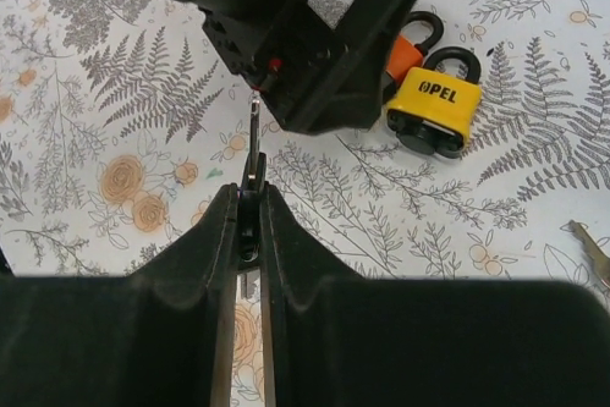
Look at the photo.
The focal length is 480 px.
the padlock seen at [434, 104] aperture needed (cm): 4
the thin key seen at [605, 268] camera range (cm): 24
